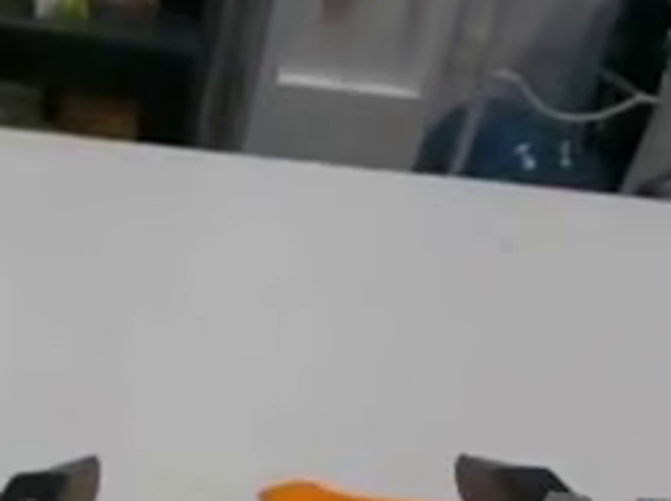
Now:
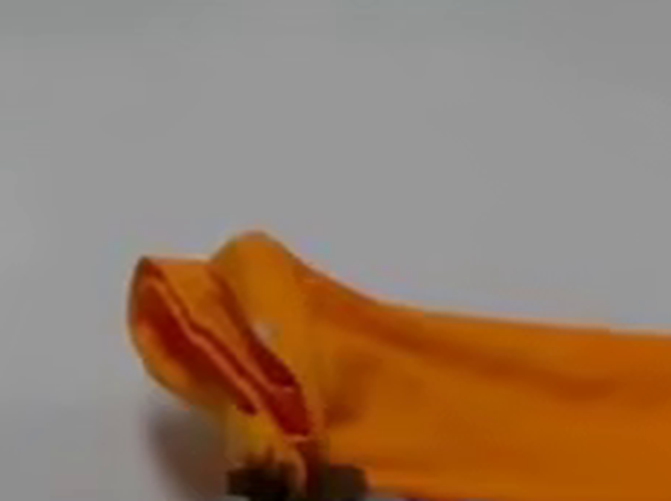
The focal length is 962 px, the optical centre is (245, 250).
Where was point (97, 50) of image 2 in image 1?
[0, 309]
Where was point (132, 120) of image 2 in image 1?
[30, 450]
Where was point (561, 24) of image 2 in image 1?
[611, 331]
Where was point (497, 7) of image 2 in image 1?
[530, 292]
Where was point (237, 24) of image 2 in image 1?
[198, 284]
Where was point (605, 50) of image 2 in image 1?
[669, 381]
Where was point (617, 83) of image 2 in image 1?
out of view
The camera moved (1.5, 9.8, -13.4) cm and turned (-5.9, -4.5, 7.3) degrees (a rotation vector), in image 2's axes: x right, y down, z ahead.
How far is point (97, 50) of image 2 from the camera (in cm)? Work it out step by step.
In image 1: (0, 309)
Lens distortion: small
Corrected for the turn = (0, 309) rotated by (5.9, 4.5, -7.3) degrees = (82, 235)
Parallax in y = 235 - 50 = 185 px
Pixels from centre = 235 - 250 = -15 px
Depth = (focal length * move down - pixels from centre * move ahead) / parallax = (962 * 9.8 - (-15) * (-13.4)) / 185 = (9427.6 - 201) / 185 = 9226.6 / 185 = 49.9 cm
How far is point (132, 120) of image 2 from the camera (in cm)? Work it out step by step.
In image 1: (30, 450)
Lens distortion: small
Corrected for the turn = (30, 450) rotated by (5.9, 4.5, -7.3) degrees = (131, 367)
Parallax in y = 367 - 120 = 247 px
Pixels from centre = 367 - 250 = 117 px
Depth = (focal length * move down - pixels from centre * move ahead) / parallax = (962 * 9.8 - 117 * (-13.4)) / 247 = (9427.6 - (-1567.8)) / 247 = 10995.4 / 247 = 44.5 cm
